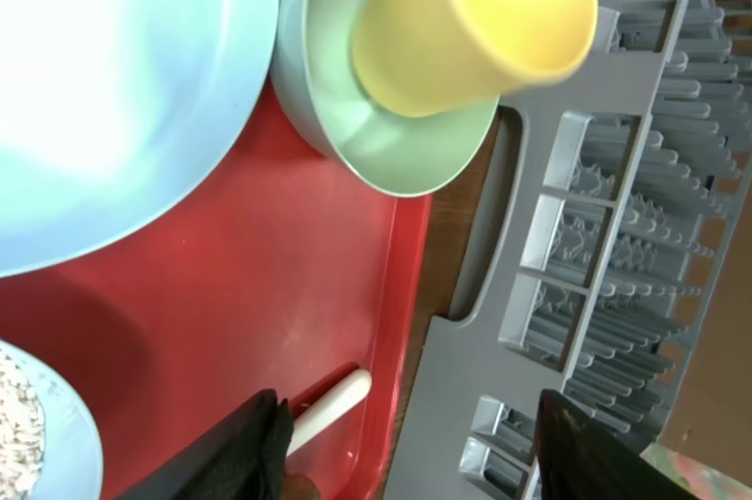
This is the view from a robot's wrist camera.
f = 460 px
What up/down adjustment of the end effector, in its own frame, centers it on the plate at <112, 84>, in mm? up by 57
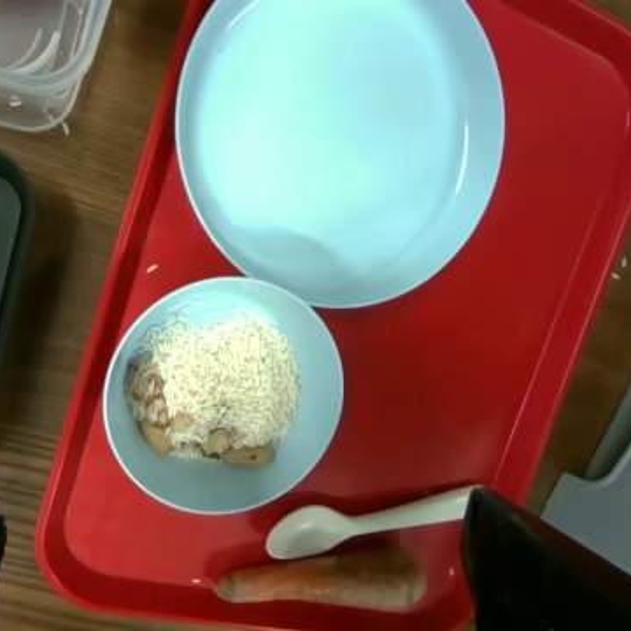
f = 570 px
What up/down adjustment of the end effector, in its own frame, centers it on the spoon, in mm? down by 191
